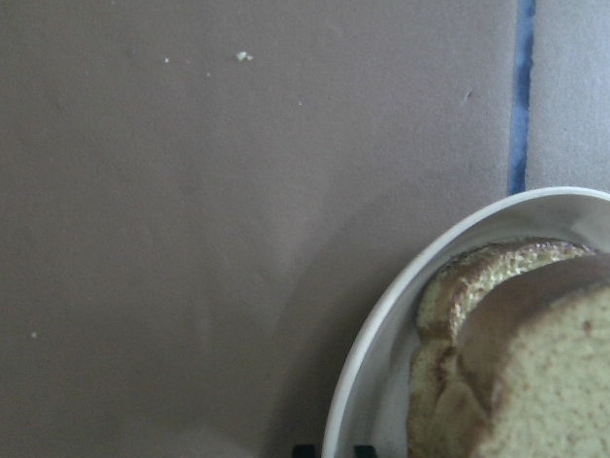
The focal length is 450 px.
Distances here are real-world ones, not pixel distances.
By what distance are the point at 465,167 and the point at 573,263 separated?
64mm

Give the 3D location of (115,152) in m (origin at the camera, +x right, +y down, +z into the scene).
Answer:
(-0.059, -0.024, 0.141)

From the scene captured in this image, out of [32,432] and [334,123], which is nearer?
[32,432]

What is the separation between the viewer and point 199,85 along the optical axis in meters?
0.15

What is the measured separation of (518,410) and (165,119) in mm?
137

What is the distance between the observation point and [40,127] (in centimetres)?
13.4

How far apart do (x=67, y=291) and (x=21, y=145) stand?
0.149ft

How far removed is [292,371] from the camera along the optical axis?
0.542 feet

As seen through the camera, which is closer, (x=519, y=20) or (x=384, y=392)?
(x=384, y=392)

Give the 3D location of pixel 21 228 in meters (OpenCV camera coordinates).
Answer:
(-0.084, 0.000, 0.133)

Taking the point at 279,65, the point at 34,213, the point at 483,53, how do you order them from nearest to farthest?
the point at 34,213
the point at 279,65
the point at 483,53

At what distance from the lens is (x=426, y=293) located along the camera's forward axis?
0.17 meters

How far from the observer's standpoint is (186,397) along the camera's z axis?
0.15m

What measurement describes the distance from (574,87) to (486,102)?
5.3 centimetres

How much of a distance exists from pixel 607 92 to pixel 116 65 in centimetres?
21.9

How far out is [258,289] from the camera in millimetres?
159

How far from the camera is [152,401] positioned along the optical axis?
0.15m

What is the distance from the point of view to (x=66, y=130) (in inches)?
5.37

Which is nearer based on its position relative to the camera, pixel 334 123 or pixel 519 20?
pixel 334 123

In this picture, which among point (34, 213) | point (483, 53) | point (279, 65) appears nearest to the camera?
point (34, 213)

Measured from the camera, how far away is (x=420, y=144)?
0.18 meters

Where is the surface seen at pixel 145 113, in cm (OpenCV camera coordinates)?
(-5.1, -3.7, 14.4)

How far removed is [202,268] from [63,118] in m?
0.06
